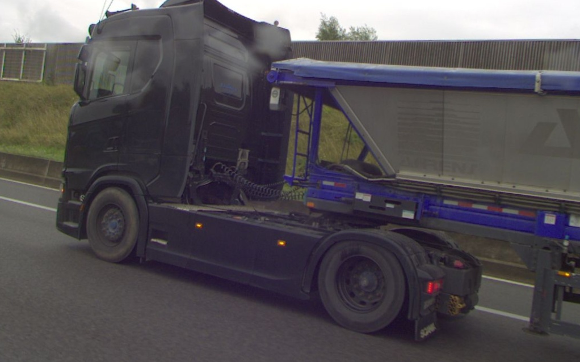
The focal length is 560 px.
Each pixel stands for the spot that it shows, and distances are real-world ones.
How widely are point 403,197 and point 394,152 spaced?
3.71 ft

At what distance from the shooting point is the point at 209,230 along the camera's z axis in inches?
273

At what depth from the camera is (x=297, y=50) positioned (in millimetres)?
8934

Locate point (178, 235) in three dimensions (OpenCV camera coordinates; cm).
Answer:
(-144, 67, 716)

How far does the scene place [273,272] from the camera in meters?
6.42

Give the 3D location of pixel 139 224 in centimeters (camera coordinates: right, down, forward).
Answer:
(-204, 56, 751)

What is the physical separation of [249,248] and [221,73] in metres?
2.16

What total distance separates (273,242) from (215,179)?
1117mm

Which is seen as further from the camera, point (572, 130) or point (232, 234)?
point (232, 234)

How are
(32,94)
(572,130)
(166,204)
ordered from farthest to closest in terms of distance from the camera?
1. (32,94)
2. (166,204)
3. (572,130)

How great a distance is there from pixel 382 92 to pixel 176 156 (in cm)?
280

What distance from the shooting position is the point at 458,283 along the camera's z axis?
219 inches

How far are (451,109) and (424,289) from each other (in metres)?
1.82

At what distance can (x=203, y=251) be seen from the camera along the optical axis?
705cm

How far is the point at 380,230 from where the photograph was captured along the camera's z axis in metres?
7.04

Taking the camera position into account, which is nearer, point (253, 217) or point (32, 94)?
point (253, 217)

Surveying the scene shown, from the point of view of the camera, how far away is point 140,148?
7.66m

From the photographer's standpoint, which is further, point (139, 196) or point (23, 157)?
point (23, 157)

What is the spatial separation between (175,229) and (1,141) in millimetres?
23391

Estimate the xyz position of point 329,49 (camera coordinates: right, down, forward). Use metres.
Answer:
(0.63, -2.03, 8.99)

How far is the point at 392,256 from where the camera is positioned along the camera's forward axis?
5.94m

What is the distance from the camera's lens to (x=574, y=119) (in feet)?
17.5

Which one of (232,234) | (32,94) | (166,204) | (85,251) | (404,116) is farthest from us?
(32,94)
